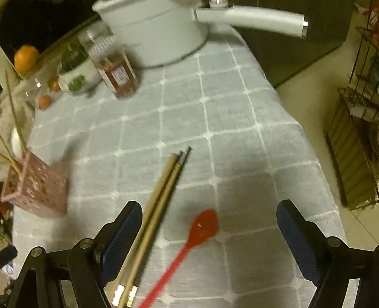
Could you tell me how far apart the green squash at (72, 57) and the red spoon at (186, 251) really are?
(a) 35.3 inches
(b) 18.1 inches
(b) 18.1 inches
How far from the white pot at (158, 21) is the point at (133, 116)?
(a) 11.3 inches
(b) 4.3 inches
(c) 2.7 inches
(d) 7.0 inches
(d) 7.0 inches
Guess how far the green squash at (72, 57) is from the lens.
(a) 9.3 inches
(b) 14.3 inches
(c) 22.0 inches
(b) 14.3 inches
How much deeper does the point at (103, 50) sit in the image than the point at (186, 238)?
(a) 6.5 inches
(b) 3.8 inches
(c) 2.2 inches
(c) 2.2 inches
